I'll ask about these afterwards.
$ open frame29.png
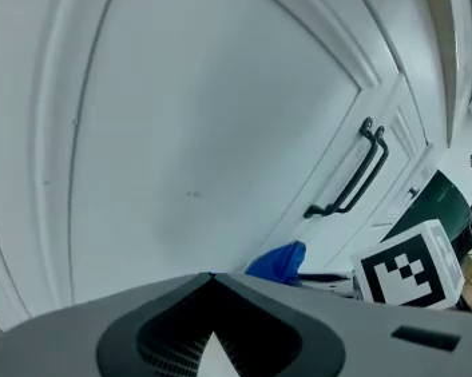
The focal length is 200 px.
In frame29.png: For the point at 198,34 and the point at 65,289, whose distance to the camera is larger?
The point at 65,289.

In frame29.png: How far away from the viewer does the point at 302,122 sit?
143 mm.

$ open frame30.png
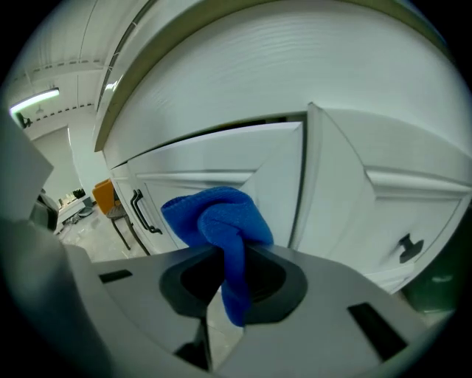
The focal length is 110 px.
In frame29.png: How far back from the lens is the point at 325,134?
164 mm.

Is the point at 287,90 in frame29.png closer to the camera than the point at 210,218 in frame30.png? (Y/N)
N.

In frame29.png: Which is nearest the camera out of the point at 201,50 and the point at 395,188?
The point at 201,50.

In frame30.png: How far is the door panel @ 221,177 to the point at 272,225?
64 mm.

